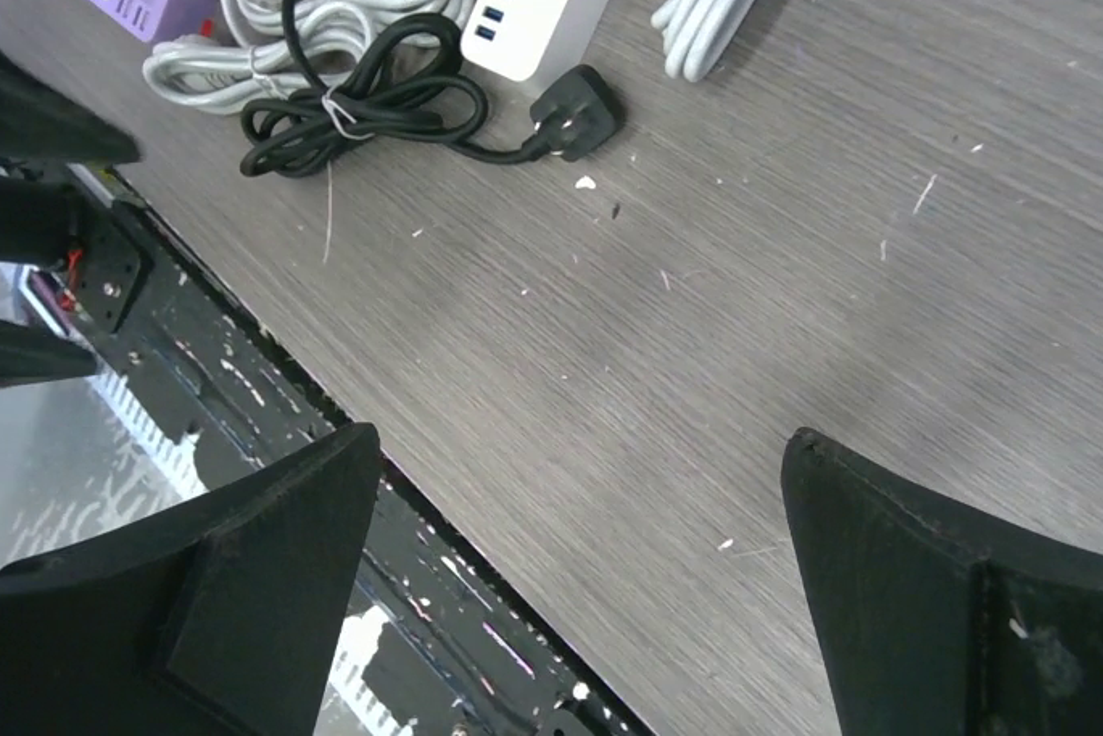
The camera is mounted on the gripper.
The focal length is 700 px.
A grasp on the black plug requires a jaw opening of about 3.8 centimeters.
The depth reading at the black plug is 31.5 centimeters.
